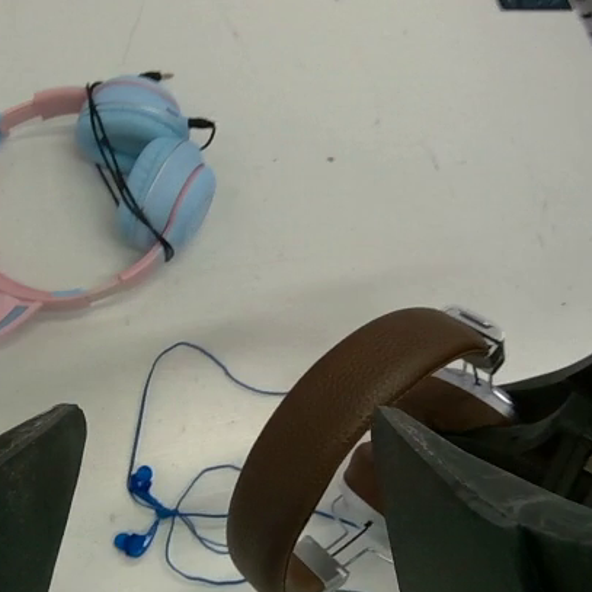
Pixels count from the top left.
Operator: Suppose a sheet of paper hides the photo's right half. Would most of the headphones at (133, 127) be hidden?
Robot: no
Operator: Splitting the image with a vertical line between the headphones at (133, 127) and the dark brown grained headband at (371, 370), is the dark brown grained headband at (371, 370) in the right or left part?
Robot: right
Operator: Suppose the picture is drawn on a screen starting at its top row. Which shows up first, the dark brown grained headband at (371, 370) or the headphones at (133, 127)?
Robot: the headphones
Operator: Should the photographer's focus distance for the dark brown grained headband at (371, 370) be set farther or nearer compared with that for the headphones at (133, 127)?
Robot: nearer
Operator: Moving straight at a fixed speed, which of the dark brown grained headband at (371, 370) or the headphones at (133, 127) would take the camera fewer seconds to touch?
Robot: the dark brown grained headband
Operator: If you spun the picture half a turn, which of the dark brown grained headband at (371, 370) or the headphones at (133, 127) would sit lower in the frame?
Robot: the headphones
